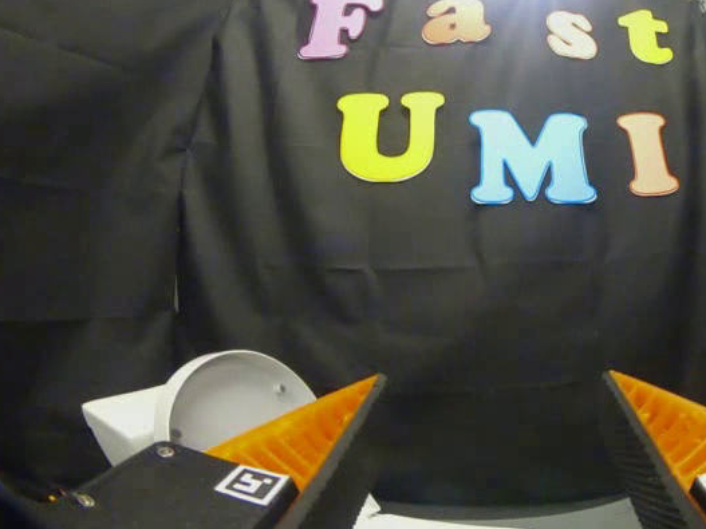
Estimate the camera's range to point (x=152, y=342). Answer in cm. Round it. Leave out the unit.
114
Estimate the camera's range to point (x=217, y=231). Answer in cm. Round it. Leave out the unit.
125
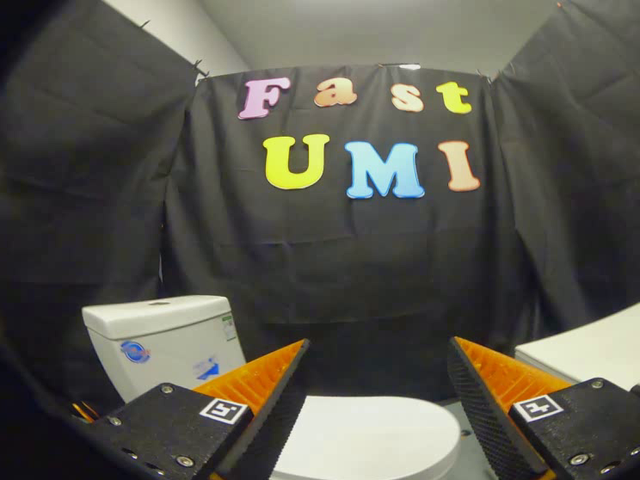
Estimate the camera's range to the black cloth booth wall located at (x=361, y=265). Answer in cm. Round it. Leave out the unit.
109
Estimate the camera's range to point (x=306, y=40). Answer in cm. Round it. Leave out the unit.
228
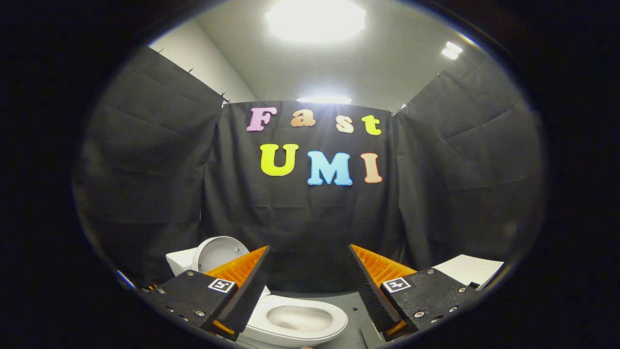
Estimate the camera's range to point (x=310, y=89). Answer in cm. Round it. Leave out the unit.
260
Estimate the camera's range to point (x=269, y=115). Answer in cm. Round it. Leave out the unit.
138
